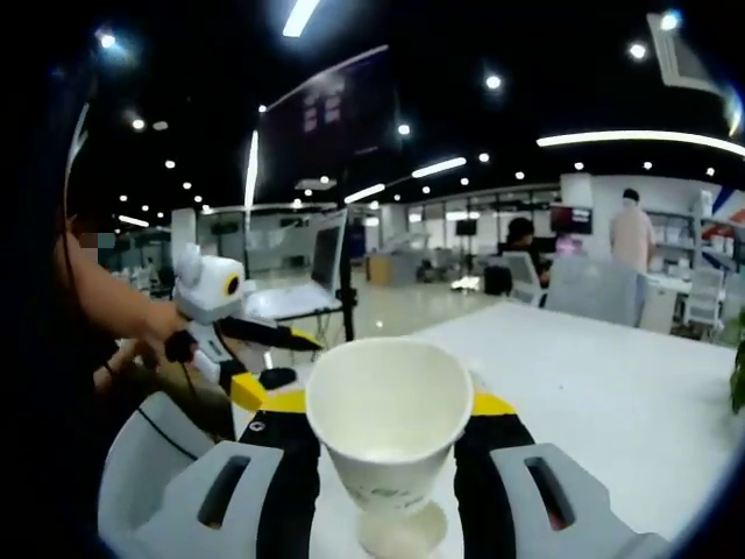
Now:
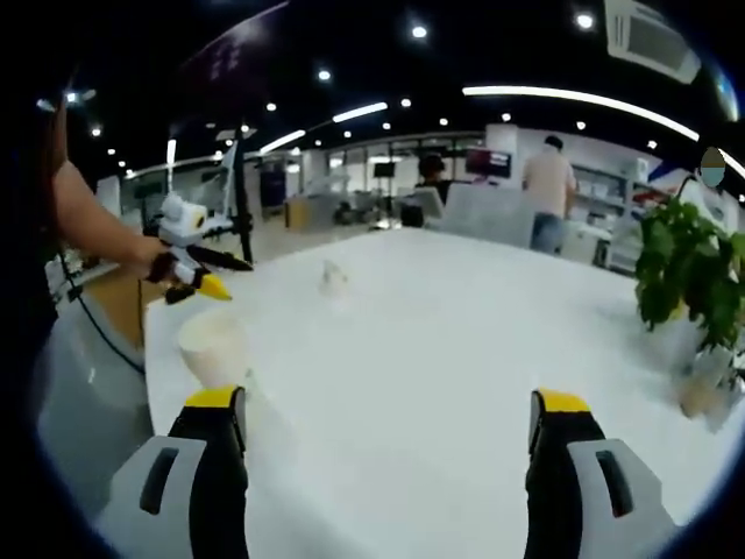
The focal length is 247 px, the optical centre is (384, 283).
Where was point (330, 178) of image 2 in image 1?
[410, 235]
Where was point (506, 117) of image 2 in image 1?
[579, 165]
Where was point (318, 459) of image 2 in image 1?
out of view
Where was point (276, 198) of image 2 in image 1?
[357, 251]
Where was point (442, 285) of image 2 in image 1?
[573, 389]
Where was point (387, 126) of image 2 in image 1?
[465, 181]
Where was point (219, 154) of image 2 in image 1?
[298, 202]
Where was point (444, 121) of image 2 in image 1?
[520, 175]
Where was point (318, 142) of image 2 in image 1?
[397, 197]
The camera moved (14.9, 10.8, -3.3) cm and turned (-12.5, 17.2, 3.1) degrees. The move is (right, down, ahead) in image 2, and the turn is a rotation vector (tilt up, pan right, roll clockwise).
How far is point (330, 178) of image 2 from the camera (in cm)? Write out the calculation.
Same point in image 1: (410, 235)
Lens distortion: too large to triangulate
Depth ≈ 569.8 cm
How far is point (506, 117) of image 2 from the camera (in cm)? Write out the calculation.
Same point in image 1: (579, 165)
Lens distortion: too large to triangulate
Depth ≈ 342.7 cm
